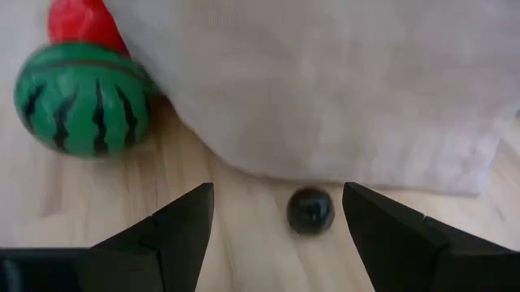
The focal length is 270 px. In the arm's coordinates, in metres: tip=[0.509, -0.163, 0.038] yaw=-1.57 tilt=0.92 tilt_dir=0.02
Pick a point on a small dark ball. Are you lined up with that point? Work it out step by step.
Small dark ball: pixel (309, 206)
Where the gripper would land if lowered vertically: (280, 222)
Gap right in the image ≈ 0.014 m
Gap up in the image ≈ 0.003 m
Image right, in the arm's axes = (cos(yaw), sin(yaw)) = (cos(-1.57), sin(-1.57)) = (0.001, -1.000)
Image up, in the arm's axes = (-sin(yaw), cos(yaw)) = (1.000, 0.001)
Move = gap right · image right + gap up · image up = 0.014 · (0.001, -1.000) + 0.003 · (1.000, 0.001) = (0.003, -0.014) m
New position = tip + move = (0.509, -0.163) + (0.003, -0.014) = (0.512, -0.177) m
Length of the move = √(0.003² + (-0.014)²) = 0.014 m
Lined up (within 0.02 m)? 0.014 < 0.02, so yes
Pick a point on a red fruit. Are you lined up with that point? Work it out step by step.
Red fruit: pixel (82, 23)
Where the gripper would land if lowered vertically: (280, 222)
Gap right in the image ≈ -0.113 m
Gap up in the image ≈ 0.097 m
Image right, in the arm's axes = (cos(yaw), sin(yaw)) = (cos(-1.57), sin(-1.57)) = (0.001, -1.000)
Image up, in the arm's axes = (-sin(yaw), cos(yaw)) = (1.000, 0.001)
Move = gap right · image right + gap up · image up = -0.113 · (0.001, -1.000) + 0.097 · (1.000, 0.001) = (0.097, 0.113) m
New position = tip + move = (0.509, -0.163) + (0.097, 0.113) = (0.606, -0.050) m
Length of the move = √(0.097² + 0.113²) = 0.149 m
Lined up (within 0.02 m)? 0.149 ≥ 0.02, so no
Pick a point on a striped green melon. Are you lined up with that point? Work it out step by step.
Striped green melon: pixel (84, 92)
Where the gripper would land if lowered vertically: (280, 222)
Gap right in the image ≈ -0.091 m
Gap up in the image ≈ 0.042 m
Image right, in the arm's axes = (cos(yaw), sin(yaw)) = (cos(-1.57), sin(-1.57)) = (0.001, -1.000)
Image up, in the arm's axes = (-sin(yaw), cos(yaw)) = (1.000, 0.001)
Move = gap right · image right + gap up · image up = -0.091 · (0.001, -1.000) + 0.042 · (1.000, 0.001) = (0.042, 0.091) m
New position = tip + move = (0.509, -0.163) + (0.042, 0.091) = (0.551, -0.072) m
Length of the move = √(0.042² + 0.091²) = 0.100 m
Lined up (within 0.02 m)? 0.100 ≥ 0.02, so no
